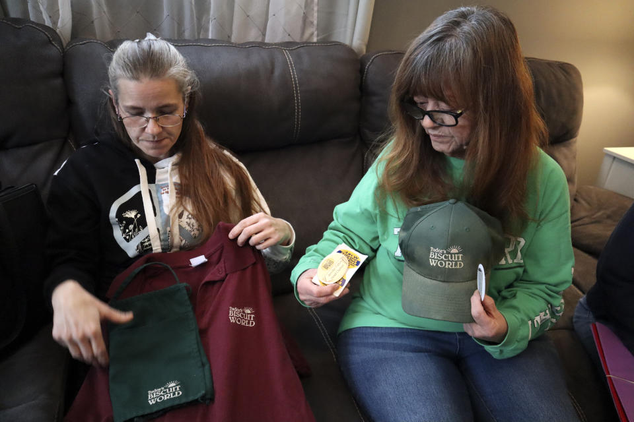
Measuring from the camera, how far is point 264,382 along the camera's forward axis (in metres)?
1.00

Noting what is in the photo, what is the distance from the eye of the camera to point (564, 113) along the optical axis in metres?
2.04

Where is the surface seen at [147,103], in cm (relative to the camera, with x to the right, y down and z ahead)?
(-41, -26, 112)

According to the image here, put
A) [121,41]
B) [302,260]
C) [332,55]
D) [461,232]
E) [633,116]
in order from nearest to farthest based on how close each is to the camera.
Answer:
[461,232], [302,260], [121,41], [332,55], [633,116]

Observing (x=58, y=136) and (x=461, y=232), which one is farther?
(x=58, y=136)

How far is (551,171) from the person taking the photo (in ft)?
3.70

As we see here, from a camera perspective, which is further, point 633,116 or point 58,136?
point 633,116

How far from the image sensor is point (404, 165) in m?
1.13

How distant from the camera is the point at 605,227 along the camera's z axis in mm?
2006

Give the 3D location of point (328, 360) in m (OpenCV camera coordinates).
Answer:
(0.03, 0.42, 1.30)

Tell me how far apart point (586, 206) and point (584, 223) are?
0.40 feet

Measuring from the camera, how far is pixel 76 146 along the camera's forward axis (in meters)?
1.44

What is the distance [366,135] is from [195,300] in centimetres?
105

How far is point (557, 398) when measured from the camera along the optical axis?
1.06 metres

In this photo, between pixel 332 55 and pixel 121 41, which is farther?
pixel 332 55

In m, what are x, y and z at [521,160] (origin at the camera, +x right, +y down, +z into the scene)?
(0.47, -0.12, 1.06)

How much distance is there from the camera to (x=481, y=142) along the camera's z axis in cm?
101

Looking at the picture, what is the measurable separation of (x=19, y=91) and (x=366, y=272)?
3.58 ft

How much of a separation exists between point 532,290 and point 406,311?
363 mm

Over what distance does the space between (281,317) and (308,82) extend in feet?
2.71

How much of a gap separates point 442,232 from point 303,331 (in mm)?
625

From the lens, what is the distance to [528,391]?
1.06m

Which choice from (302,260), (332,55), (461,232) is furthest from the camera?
(332,55)
